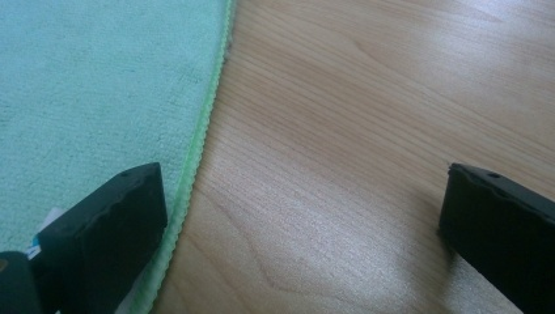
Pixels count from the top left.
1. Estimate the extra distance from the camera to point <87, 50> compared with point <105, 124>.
2.4 centimetres.
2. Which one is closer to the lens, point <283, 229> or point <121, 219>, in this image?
point <121, 219>
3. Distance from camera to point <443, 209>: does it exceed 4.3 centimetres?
Yes
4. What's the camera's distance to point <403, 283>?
Depth: 8.8 centimetres.
